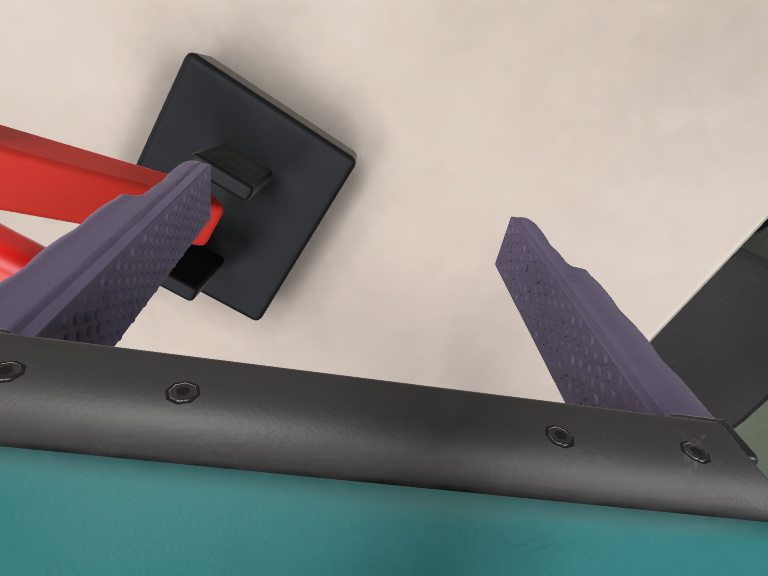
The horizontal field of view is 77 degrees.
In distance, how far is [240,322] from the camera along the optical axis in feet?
1.30

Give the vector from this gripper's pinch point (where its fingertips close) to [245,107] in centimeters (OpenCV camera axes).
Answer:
(-7.6, -8.1, 9.2)

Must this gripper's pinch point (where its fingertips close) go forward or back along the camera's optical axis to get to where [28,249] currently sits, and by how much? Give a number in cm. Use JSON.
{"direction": "back", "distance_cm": 8.0}

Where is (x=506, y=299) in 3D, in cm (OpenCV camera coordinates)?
(10.0, 0.9, 39.5)

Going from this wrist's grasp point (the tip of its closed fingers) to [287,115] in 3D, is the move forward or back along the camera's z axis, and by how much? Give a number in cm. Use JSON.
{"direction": "forward", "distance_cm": 9.6}

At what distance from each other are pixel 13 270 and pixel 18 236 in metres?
0.01

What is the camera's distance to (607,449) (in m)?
0.08

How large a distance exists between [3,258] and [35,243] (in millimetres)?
10

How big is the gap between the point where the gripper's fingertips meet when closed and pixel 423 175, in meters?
0.16

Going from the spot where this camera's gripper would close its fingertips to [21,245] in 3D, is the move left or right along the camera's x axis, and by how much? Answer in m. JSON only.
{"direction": "left", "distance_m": 0.085}

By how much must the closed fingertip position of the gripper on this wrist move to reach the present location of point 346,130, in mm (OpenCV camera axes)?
(-17, -82, 137)

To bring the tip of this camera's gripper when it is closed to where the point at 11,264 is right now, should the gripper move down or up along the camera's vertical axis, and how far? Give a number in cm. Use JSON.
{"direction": "down", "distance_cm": 2.4}

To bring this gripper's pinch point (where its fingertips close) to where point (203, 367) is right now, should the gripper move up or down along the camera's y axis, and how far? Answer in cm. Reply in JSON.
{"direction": "down", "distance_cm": 4.3}

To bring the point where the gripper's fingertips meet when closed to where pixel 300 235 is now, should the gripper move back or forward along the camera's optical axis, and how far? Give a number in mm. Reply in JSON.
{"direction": "forward", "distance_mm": 123}

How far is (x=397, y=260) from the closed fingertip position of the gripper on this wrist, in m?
0.18

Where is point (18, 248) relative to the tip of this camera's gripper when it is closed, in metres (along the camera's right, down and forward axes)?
(-0.085, 0.020, -0.081)

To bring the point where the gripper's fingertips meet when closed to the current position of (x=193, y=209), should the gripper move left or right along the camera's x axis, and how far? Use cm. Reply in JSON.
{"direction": "left", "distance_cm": 6.0}

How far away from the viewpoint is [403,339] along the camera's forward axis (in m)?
0.41

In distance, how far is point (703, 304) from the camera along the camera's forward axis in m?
1.05
